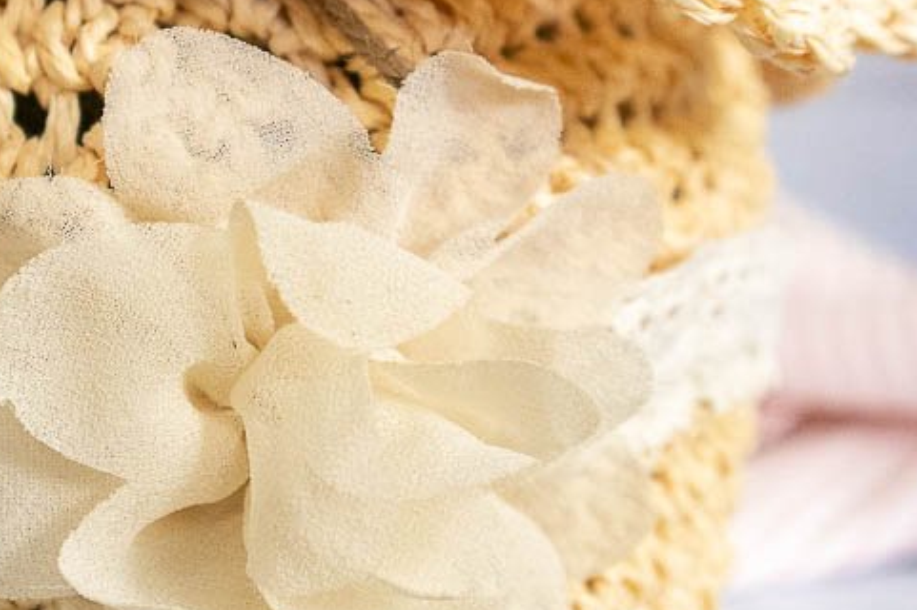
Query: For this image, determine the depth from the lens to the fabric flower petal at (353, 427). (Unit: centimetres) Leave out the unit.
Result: 21.0
